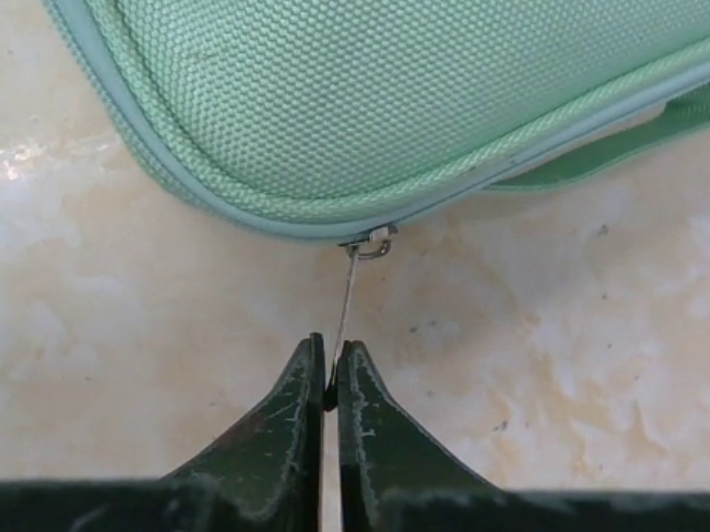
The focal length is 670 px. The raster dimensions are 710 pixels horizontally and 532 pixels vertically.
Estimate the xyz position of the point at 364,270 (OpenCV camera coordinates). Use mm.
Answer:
(3, 2, 240)

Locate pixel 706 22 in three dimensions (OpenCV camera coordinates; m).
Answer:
(0.079, -0.055, 0.149)

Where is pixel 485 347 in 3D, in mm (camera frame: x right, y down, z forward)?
(49, 31, 251)

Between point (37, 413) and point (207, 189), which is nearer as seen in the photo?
point (207, 189)

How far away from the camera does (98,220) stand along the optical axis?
22.1cm

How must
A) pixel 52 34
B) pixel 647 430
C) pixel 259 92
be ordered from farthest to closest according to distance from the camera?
pixel 647 430 > pixel 52 34 > pixel 259 92

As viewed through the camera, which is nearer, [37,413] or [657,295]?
[37,413]

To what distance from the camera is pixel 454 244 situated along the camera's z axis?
0.805 ft

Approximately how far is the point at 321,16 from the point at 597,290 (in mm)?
179

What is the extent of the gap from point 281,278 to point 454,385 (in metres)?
0.077

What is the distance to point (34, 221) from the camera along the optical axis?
0.217 meters

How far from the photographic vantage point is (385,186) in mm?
137

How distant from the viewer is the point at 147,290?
0.742ft

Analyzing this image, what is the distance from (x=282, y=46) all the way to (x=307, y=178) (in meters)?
0.026

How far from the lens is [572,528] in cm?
3.3

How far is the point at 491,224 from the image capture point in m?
0.248

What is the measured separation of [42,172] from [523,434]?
19.8cm

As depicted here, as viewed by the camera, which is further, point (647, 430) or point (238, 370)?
point (647, 430)

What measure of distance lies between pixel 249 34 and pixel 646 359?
0.213m

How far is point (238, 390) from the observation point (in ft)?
0.769

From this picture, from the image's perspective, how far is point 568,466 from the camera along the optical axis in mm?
262

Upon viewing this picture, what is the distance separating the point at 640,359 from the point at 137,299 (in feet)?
0.635

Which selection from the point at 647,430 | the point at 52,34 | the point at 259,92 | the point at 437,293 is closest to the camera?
the point at 259,92
